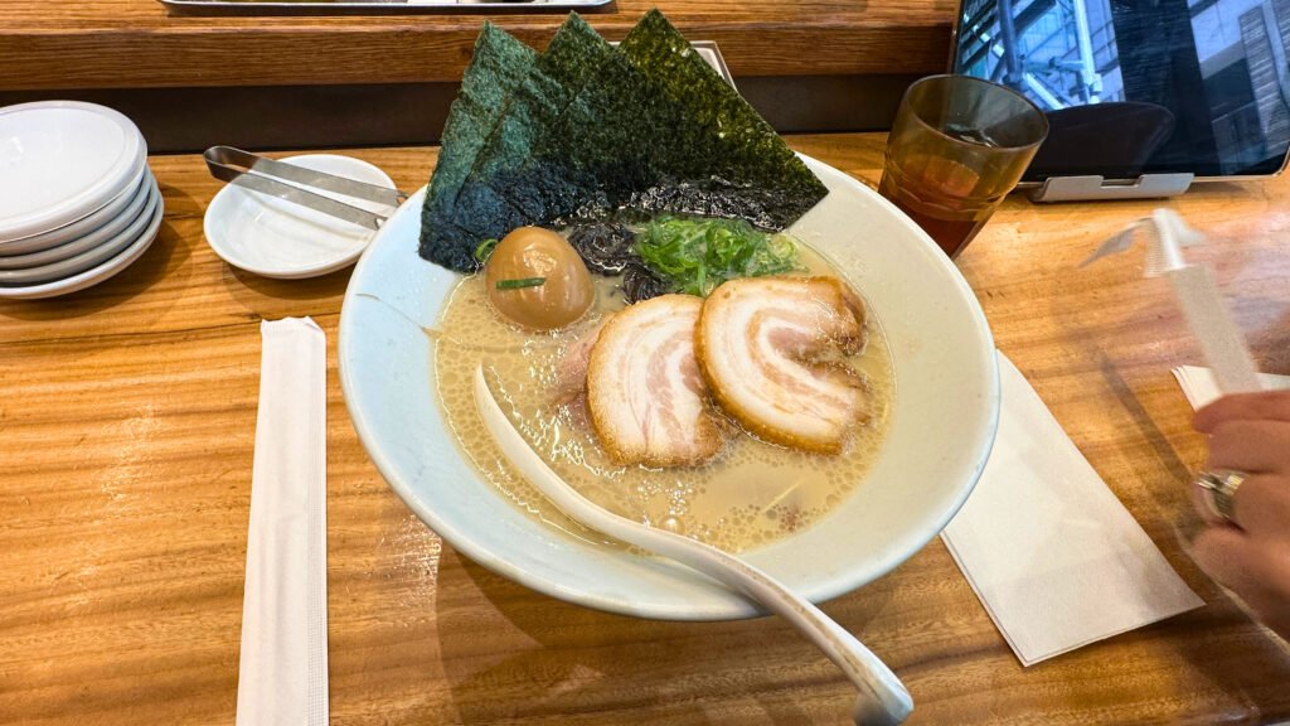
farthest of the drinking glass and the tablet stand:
the tablet stand
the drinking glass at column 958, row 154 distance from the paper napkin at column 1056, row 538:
15 centimeters
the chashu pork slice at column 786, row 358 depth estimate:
29 centimeters
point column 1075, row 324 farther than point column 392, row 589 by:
9 centimeters
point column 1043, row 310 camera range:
36 centimeters
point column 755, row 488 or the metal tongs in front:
point column 755, row 488
